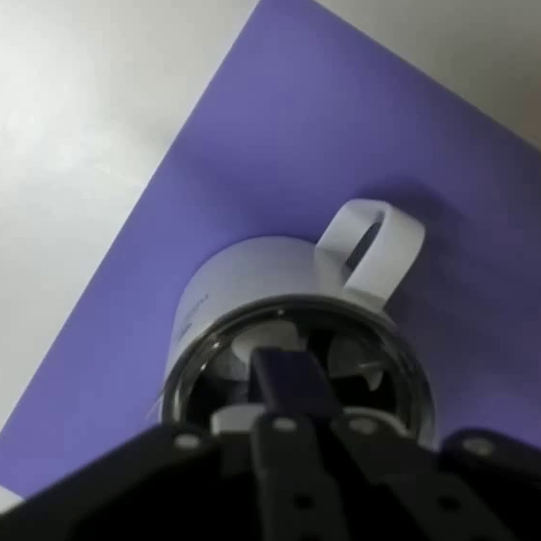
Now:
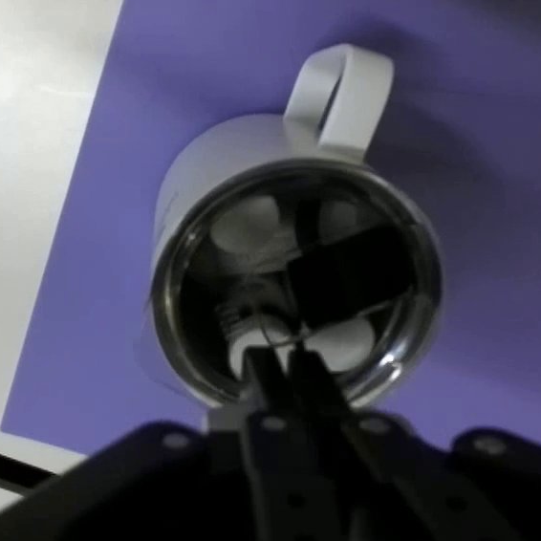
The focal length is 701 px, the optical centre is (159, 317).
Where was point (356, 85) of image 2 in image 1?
[389, 243]
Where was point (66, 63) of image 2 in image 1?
[128, 150]
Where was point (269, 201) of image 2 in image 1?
[290, 326]
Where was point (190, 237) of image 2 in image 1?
[213, 344]
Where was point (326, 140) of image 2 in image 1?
[352, 284]
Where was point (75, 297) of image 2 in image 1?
[83, 363]
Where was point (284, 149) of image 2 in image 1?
[313, 282]
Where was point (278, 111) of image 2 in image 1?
[312, 240]
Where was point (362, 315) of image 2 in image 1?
hidden
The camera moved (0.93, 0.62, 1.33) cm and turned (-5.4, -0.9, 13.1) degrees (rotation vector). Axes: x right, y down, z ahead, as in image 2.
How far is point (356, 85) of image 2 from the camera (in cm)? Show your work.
Same point in image 1: (389, 243)
Lens distortion: small
With the camera's turn undone = (389, 243) rotated by (5.4, 0.9, -13.1) degrees = (374, 122)
Disparity in y = 122 - 85 = 37 px
Pixels from centre = 122 - 317 = -195 px
Depth = (focal length * move down - pixels from centre * move ahead) / disparity = (701 * 0.62 - (-195) * 1.33) / 37 = (434.62 - (-259.35)) / 37 = 693.97 / 37 = 18.8 cm
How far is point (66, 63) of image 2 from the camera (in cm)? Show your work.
Same point in image 1: (128, 150)
Lens distortion: small
With the camera's turn undone = (128, 150) rotated by (5.4, 0.9, -13.1) degrees = (93, 90)
Disparity in x = 93 - 66 = 27 px
Pixels from centre = 93 - 159 = -66 px
Depth = (focal length * move right - pixels from centre * move ahead) / disparity = (701 * 0.93 - (-66) * 1.33) / 27 = (651.93 - (-87.78)) / 27 = 739.71 / 27 = 27.4 cm
